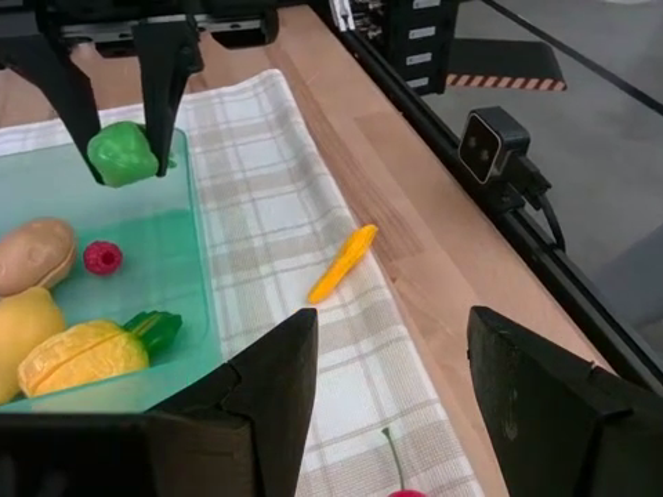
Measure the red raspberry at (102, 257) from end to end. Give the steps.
True size ~ 2.3 cm
Endpoints: (102, 240), (102, 275)
Size in the image = 275 - 240 = 35 px
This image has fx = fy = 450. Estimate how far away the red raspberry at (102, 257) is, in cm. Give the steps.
Distance from the camera = focal length * true size / size in the image = 450 * 2.3 / 35 = 29.6 cm
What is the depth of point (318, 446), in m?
0.23
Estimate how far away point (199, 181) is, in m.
0.37
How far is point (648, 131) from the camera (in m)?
1.91
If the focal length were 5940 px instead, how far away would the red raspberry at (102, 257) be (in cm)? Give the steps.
Distance from the camera = focal length * true size / size in the image = 5940 * 2.3 / 35 = 390.3 cm
